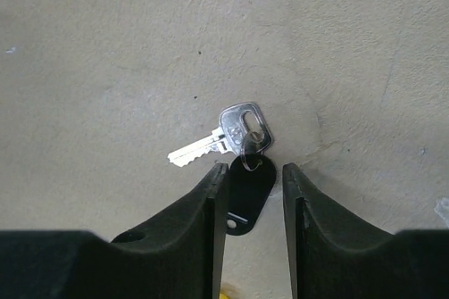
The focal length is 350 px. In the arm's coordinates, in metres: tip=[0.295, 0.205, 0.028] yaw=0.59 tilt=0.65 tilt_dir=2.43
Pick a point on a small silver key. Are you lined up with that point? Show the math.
Small silver key: at (227, 137)
Going straight down, the gripper lands at: (261, 159)
Offset right in the picture ≈ -0.017 m
Offset up in the picture ≈ 0.009 m
Picture right, in the arm's axes = (cos(yaw), sin(yaw)) = (cos(0.59), sin(0.59)) = (0.831, 0.556)
Picture up, in the arm's axes = (-sin(yaw), cos(yaw)) = (-0.556, 0.831)
Move = offset right * picture right + offset up * picture up = -0.017 * (0.831, 0.556) + 0.009 * (-0.556, 0.831) = (-0.019, -0.002) m
Target = tip + move = (0.295, 0.205) + (-0.019, -0.002) = (0.276, 0.203) m
Distance to move = sqrt((-0.019)^2 + (-0.002)^2) = 0.019 m
Lined up (within 0.02 m)? 0.019 < 0.02, so yes
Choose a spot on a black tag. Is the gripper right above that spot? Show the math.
Black tag: at (250, 186)
Going straight down, the gripper lands at: (261, 159)
Offset right in the picture ≈ -0.006 m
Offset up in the picture ≈ -0.014 m
Picture right, in the arm's axes = (cos(yaw), sin(yaw)) = (cos(0.59), sin(0.59)) = (0.831, 0.556)
Picture up, in the arm's axes = (-sin(yaw), cos(yaw)) = (-0.556, 0.831)
Move = offset right * picture right + offset up * picture up = -0.006 * (0.831, 0.556) + (-0.014) * (-0.556, 0.831) = (0.003, -0.015) m
Target = tip + move = (0.295, 0.205) + (0.003, -0.015) = (0.298, 0.190) m
Distance to move = sqrt(0.003^2 + (-0.015)^2) = 0.015 m
Lined up (within 0.02 m)? 0.015 < 0.02, so yes
